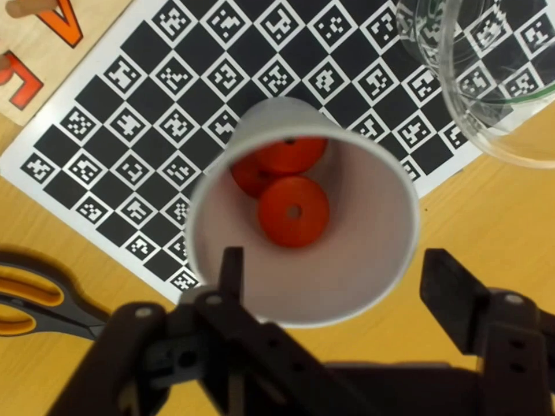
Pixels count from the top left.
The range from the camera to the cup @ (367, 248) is 7.4 inches.
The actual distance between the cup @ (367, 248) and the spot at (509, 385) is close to 4.2 inches.
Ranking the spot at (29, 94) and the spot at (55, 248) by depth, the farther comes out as the spot at (55, 248).
